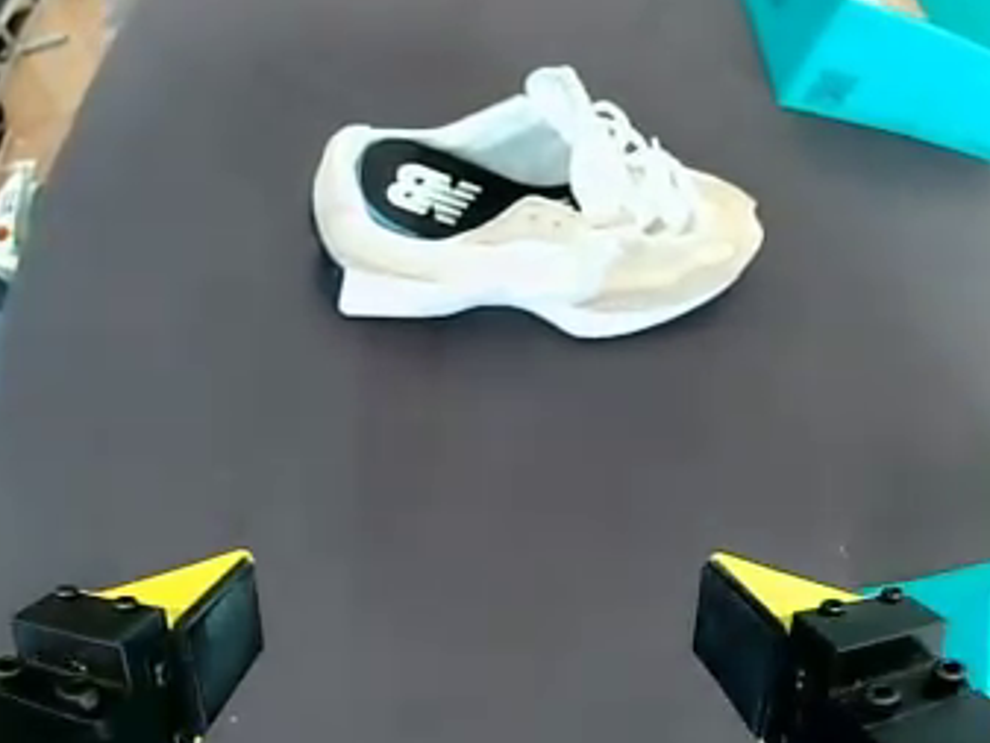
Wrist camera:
If we want the shoe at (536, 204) and the teal shoebox less likely to touch, which way should the teal shoebox be nudged sideways in the picture, right or left?
=> right
If this photo were flipped upside down, would the insole appear below the teal shoebox?
=> no
Which side of the shoe, right or left as the camera sees it, would you poke so that it slides closer to the teal shoebox?
=> left
